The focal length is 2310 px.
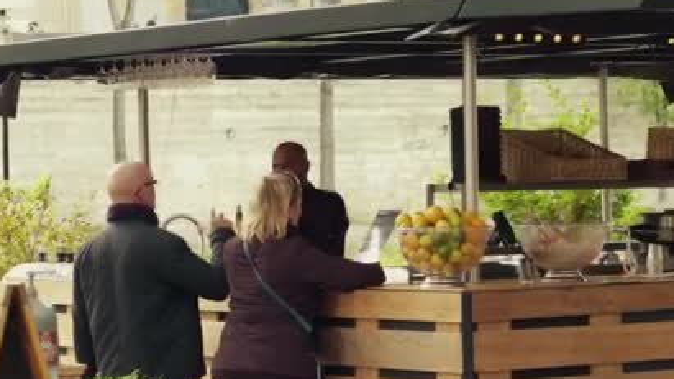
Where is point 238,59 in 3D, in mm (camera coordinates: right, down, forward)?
(-511, -673, 12045)

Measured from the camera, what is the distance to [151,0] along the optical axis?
189 ft

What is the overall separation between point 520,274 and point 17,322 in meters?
3.83

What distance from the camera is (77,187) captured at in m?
40.3

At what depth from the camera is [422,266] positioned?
935 cm

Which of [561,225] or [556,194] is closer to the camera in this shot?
[561,225]

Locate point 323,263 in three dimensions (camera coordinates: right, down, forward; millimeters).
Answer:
(-53, 297, 9330)

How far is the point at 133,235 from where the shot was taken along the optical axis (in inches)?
381

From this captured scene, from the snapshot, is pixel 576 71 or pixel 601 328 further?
pixel 576 71

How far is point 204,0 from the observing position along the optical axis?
58515 mm

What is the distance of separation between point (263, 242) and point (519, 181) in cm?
204

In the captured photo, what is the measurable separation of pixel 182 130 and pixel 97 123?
231cm

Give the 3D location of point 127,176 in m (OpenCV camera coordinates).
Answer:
(-0.87, -0.05, 9.65)

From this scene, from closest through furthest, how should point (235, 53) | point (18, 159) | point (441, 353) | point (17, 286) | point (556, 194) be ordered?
point (17, 286) < point (441, 353) < point (235, 53) < point (556, 194) < point (18, 159)

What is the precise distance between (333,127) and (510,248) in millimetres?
31838

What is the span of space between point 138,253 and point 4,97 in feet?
8.32

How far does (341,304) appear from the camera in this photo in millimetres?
9499

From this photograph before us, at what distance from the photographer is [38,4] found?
180 feet

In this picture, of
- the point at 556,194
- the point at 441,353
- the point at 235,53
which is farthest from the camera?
the point at 556,194

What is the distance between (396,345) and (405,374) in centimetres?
12

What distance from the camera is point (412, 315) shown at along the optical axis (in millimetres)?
9171

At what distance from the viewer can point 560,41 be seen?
1023cm

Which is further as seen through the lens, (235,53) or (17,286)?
(235,53)
